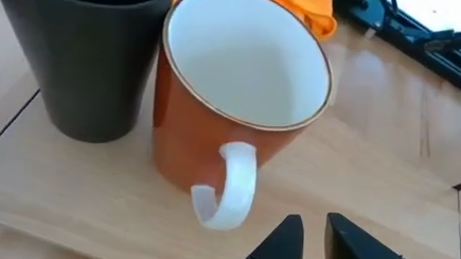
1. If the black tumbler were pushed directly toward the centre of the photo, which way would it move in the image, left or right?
Right.
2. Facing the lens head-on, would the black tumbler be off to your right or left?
Right.
